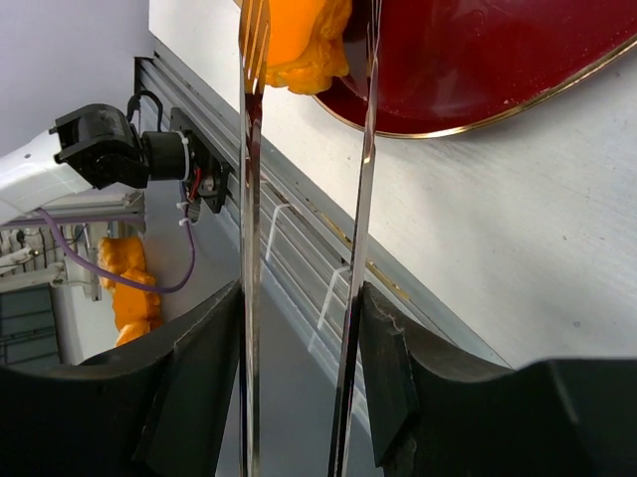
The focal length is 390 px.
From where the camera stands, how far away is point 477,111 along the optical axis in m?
0.19

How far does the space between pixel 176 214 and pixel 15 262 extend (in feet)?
3.32

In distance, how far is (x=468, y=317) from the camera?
214mm

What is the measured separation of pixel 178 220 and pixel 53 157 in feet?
0.74

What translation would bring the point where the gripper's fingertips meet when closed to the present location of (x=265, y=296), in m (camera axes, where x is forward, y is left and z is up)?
(0.264, 0.050, -0.039)

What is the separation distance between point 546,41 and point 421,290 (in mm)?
148

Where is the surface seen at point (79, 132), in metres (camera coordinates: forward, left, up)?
(0.427, 0.266, 0.124)

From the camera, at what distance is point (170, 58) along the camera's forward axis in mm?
604

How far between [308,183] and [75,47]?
558 mm

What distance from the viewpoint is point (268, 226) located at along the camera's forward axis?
39.6 centimetres

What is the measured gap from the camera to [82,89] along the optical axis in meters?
0.67

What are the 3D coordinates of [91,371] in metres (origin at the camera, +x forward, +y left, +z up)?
(0.060, 0.035, -0.020)

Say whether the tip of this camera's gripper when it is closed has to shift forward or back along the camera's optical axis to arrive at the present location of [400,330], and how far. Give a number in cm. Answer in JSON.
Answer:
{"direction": "back", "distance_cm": 5.5}

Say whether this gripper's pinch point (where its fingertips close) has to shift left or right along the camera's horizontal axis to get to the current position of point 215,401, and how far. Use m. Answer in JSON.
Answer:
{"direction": "left", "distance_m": 0.021}

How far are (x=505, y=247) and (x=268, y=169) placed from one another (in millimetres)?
267

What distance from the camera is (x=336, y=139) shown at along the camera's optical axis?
0.29m

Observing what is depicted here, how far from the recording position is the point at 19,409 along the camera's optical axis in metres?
0.04

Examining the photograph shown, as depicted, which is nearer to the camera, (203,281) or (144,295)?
(203,281)

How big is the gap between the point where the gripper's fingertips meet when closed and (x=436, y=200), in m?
0.11

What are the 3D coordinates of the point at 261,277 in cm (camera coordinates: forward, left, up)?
(41.3, 6.1, -3.5)

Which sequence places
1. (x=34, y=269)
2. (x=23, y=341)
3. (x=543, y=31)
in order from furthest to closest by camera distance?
(x=23, y=341) → (x=34, y=269) → (x=543, y=31)

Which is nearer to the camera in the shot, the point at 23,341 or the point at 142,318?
the point at 142,318

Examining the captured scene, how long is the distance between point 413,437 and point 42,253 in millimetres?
1577

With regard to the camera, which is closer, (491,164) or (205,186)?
(491,164)

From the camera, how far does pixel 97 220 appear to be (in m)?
0.79

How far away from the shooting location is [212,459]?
0.335 feet

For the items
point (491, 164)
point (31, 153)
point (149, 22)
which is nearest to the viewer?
point (491, 164)
